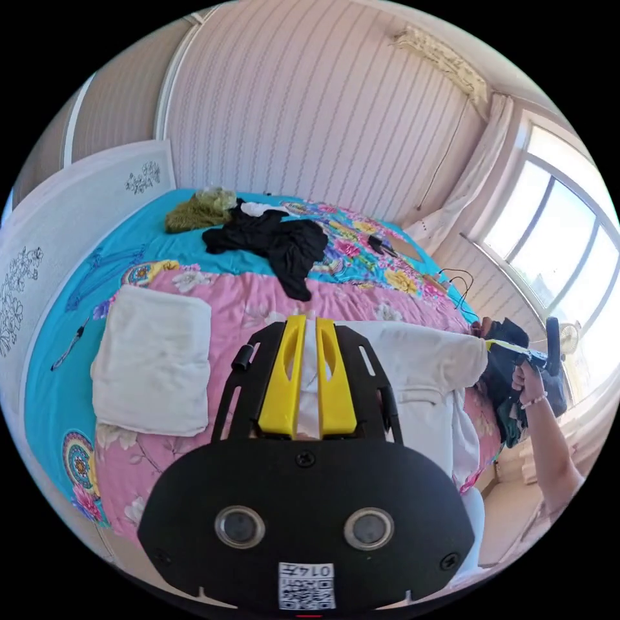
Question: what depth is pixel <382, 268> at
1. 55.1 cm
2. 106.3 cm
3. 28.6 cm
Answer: 2

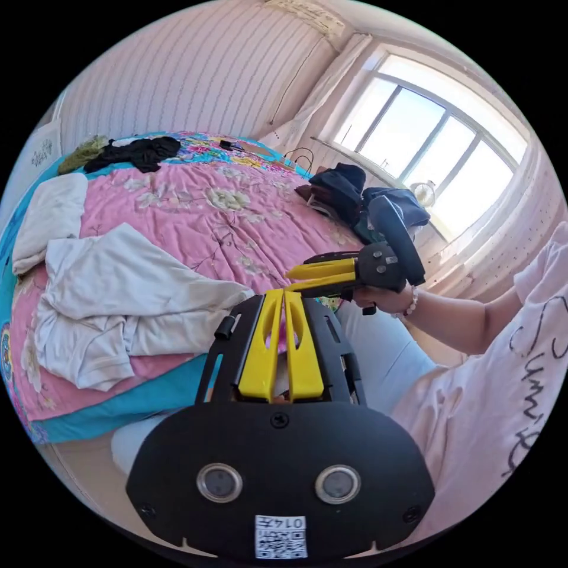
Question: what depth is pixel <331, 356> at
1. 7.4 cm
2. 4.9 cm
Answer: 1

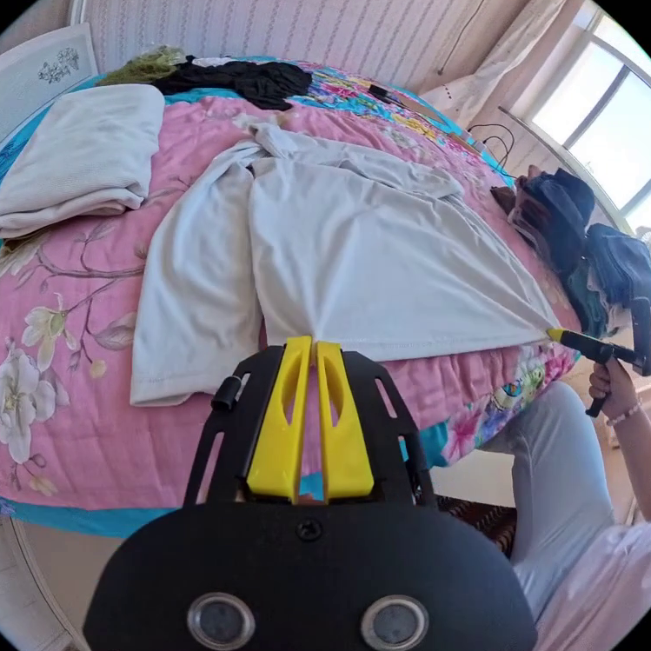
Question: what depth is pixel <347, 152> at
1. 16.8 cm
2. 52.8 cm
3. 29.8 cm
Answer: 2

